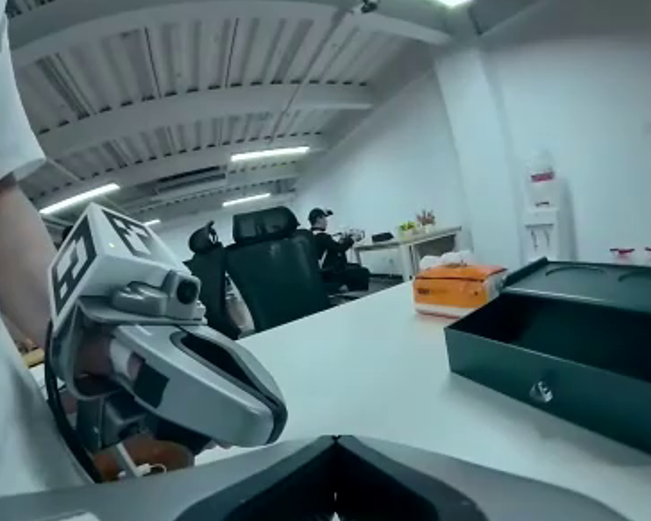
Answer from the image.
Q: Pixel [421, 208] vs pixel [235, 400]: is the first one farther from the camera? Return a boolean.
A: true
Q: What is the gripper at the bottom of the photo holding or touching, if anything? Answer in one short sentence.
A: It doesn't appear to be holding or touching anything.
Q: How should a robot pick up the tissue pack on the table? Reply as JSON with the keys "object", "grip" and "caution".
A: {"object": "tissue pack", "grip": "hold it gently by two opposite sides", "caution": "avoid squeezing hard, as the soft pack can crush, and keep clear of the open box beside it"}
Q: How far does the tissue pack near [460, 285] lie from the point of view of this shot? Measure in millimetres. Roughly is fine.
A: around 402mm
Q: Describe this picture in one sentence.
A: A wide-angle view across a white table in an office-like room shows an open dark green box, an orange tissue pack, a person's arm with a white hand-held device, and black chairs and a seated person in a black cap behind.
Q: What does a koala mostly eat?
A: Eucalyptus leaves
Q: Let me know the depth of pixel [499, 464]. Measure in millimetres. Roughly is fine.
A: around 141mm
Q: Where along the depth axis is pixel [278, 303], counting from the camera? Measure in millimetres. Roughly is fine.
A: around 1350mm
